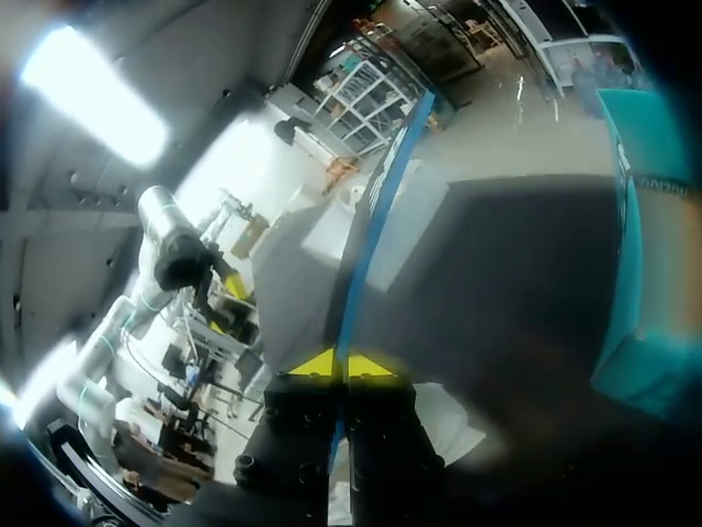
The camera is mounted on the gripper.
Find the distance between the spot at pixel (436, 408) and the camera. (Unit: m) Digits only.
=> 0.15
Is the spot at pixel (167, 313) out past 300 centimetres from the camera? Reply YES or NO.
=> NO
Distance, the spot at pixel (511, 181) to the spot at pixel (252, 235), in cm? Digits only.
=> 419
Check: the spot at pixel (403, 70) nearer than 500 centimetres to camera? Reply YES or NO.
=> YES
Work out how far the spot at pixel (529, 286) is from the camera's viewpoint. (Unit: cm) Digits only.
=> 22
